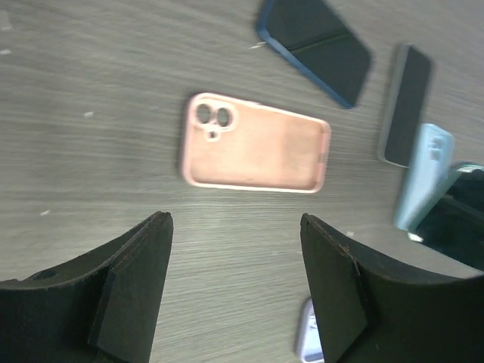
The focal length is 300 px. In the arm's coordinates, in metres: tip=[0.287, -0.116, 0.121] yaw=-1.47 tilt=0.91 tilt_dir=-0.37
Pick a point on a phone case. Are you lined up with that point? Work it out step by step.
Phone case: pixel (434, 145)
Spot straight below the gripper: (170, 194)
Offset right in the picture ≈ 0.386 m
Offset up in the picture ≈ 0.046 m
Picture right, in the arm's axes = (cos(yaw), sin(yaw)) = (cos(-1.47), sin(-1.47)) = (0.101, -0.995)
Picture up, in the arm's axes = (-sin(yaw), cos(yaw)) = (0.995, 0.101)
Move = offset right * picture right + offset up * picture up = 0.386 * (0.101, -0.995) + 0.046 * (0.995, 0.101) = (0.085, -0.379) m
Target = tip + move = (0.287, -0.116) + (0.085, -0.379) = (0.372, -0.495) m
Length of the move = sqrt(0.085^2 + (-0.379)^2) = 0.388 m
Lined up (within 0.02 m)? 0.388 >= 0.02, so no
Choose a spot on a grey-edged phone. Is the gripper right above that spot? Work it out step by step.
Grey-edged phone: pixel (414, 67)
Spot straight below the gripper: (170, 194)
Offset right in the picture ≈ 0.310 m
Offset up in the picture ≈ 0.143 m
Picture right, in the arm's axes = (cos(yaw), sin(yaw)) = (cos(-1.47), sin(-1.47)) = (0.101, -0.995)
Picture up, in the arm's axes = (-sin(yaw), cos(yaw)) = (0.995, 0.101)
Move = offset right * picture right + offset up * picture up = 0.310 * (0.101, -0.995) + 0.143 * (0.995, 0.101) = (0.174, -0.294) m
Target = tip + move = (0.287, -0.116) + (0.174, -0.294) = (0.461, -0.410) m
Length of the move = sqrt(0.174^2 + (-0.294)^2) = 0.342 m
Lined up (within 0.02 m)? 0.342 >= 0.02, so no
